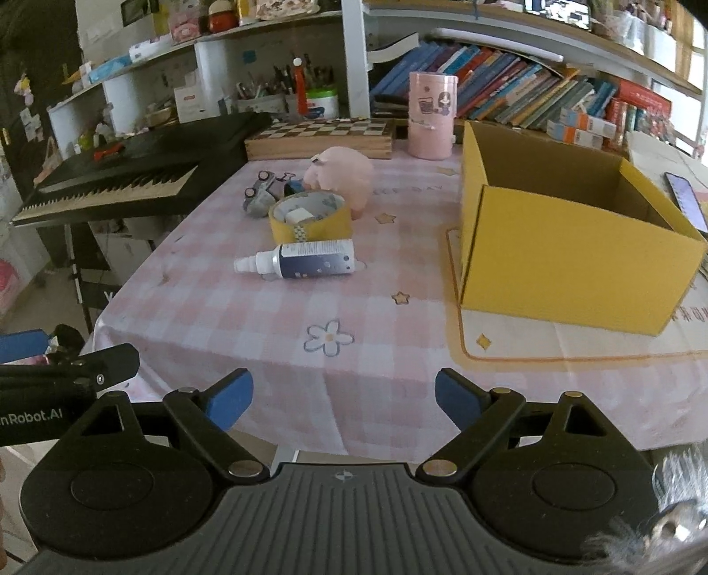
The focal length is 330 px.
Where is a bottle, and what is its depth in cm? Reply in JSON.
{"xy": [332, 256], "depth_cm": 30.7}
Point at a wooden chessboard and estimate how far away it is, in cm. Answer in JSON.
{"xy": [370, 136], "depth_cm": 54.3}
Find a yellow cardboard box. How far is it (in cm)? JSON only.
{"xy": [569, 236], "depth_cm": 20.2}
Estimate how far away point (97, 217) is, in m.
0.577
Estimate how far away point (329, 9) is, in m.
0.537
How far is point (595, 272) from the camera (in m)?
0.212
